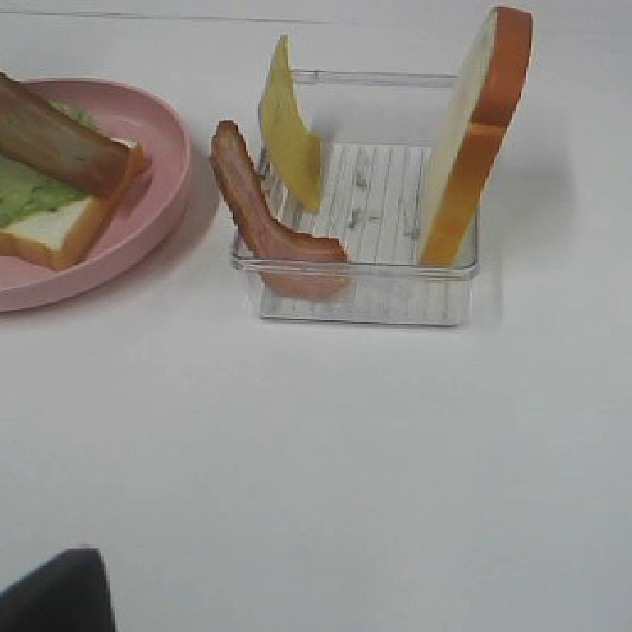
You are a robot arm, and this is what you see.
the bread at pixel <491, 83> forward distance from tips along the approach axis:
33.8cm
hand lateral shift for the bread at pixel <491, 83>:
4.1cm right
